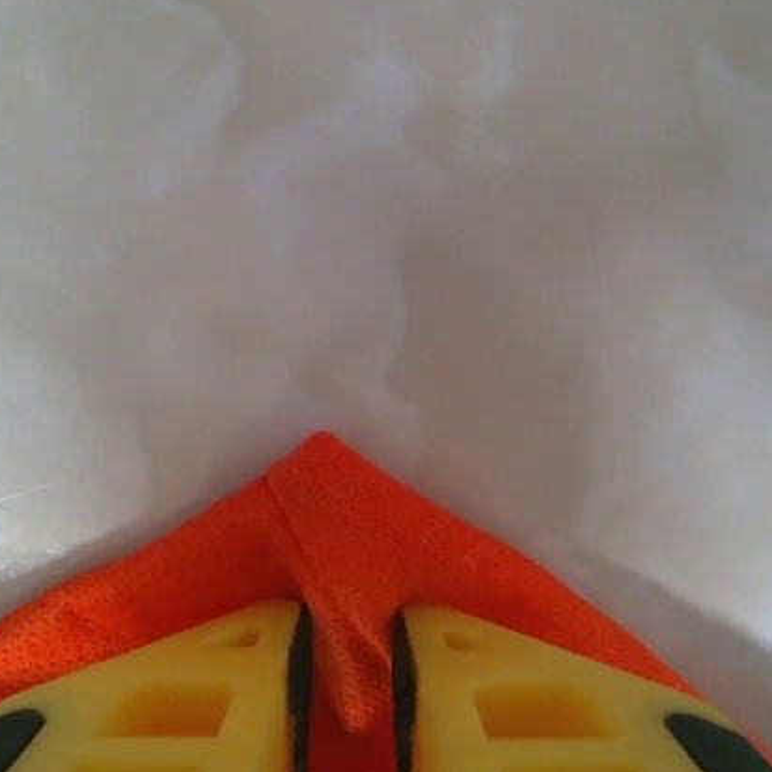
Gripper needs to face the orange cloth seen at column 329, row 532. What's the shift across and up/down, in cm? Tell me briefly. Slide 0.3 cm to the left and 1.8 cm up.
